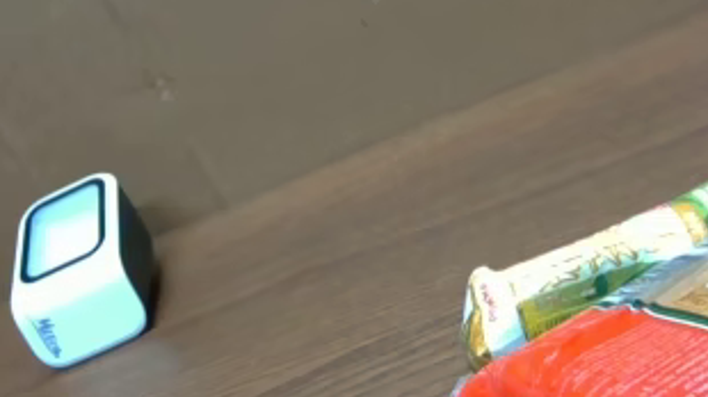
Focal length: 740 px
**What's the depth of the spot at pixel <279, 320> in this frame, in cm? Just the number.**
47.3

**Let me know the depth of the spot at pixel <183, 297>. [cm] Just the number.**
55.3

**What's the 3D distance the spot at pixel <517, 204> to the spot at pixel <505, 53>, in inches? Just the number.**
7.5

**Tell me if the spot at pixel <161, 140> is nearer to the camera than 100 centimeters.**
Yes

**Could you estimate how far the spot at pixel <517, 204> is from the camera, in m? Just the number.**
0.473

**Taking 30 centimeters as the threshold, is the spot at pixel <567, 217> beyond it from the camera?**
Yes

